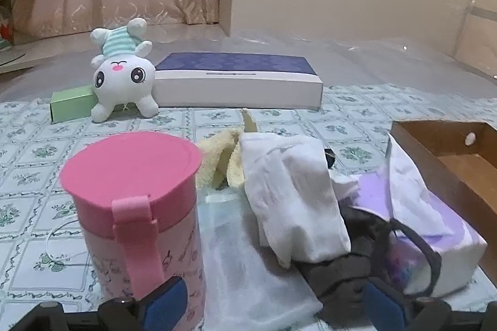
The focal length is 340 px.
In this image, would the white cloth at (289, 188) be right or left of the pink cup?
right
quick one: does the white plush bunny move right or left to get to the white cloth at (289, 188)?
right
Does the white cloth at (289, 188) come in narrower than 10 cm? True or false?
true
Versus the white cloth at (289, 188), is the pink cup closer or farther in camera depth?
closer
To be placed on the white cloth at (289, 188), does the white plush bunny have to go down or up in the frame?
down
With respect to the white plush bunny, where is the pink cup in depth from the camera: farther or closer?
closer
